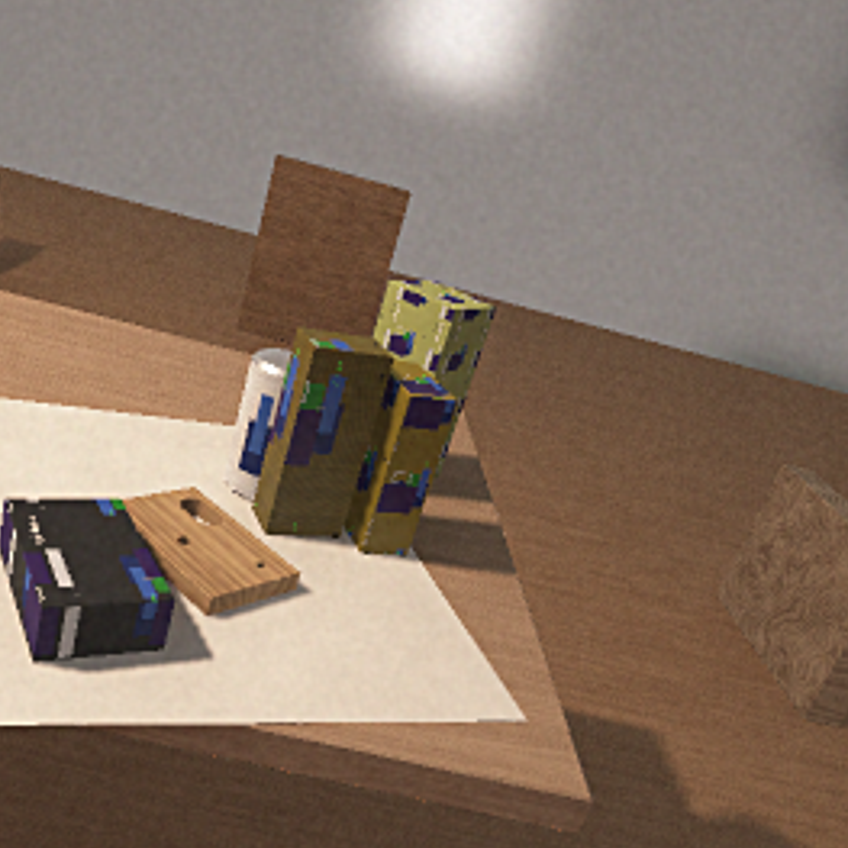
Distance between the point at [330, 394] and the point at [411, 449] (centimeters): 7.9 cm
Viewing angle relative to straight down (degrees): 71°
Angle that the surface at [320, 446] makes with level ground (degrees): 90°
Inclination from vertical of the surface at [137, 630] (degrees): 0°
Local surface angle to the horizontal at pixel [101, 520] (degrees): 0°
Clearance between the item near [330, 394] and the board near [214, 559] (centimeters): 2.9 cm
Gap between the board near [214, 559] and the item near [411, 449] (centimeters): 9.0 cm
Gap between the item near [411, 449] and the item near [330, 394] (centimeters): 1.0 cm
